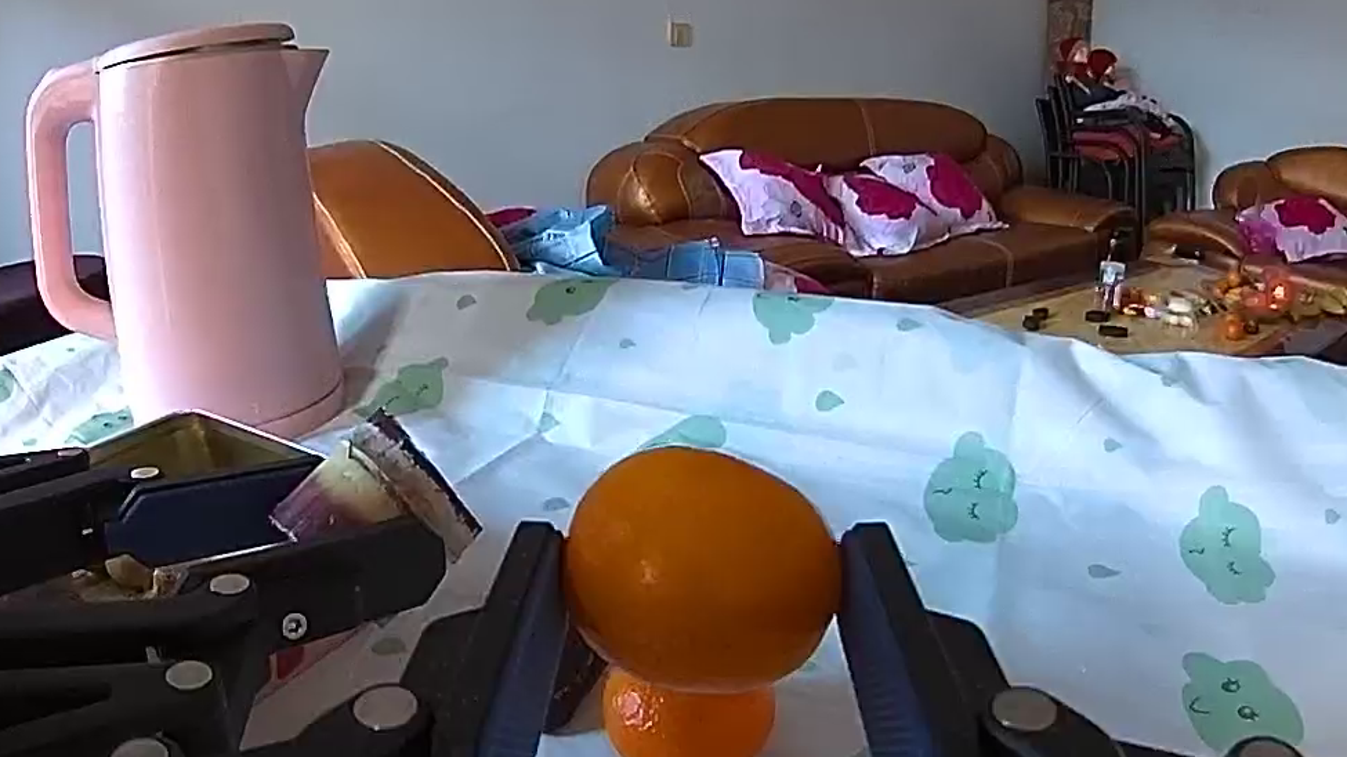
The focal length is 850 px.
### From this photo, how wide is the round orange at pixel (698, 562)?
0.038 m

